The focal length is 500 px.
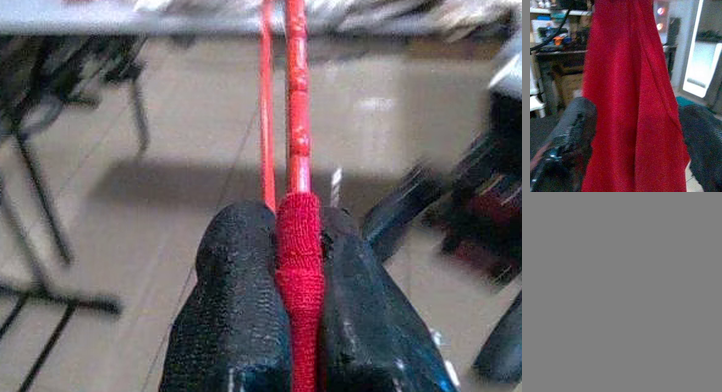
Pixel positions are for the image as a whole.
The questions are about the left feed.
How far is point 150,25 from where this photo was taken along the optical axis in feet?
2.672

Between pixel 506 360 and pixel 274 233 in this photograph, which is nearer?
pixel 274 233

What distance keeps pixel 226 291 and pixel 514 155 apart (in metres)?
0.188

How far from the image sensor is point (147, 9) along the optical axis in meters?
0.825

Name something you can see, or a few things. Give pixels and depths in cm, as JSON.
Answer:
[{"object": "table", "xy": [29, 10], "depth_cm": 89.8}]

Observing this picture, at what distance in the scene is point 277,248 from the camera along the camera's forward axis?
74 mm

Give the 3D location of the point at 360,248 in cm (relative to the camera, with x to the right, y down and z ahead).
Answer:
(1.6, 0.8, 7.8)

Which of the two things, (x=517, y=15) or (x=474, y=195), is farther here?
(x=517, y=15)

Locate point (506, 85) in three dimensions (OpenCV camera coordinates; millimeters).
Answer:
(98, -44, 200)

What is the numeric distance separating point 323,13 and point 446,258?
59.2 cm

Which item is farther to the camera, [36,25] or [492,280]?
[36,25]

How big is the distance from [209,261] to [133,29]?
2.736 feet

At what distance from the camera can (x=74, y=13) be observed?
873mm

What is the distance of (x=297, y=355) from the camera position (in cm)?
6.5

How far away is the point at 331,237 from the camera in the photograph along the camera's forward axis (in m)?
0.080

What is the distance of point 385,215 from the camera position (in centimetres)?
22.6

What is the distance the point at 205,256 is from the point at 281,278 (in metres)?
0.013

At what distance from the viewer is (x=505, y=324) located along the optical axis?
0.601 ft
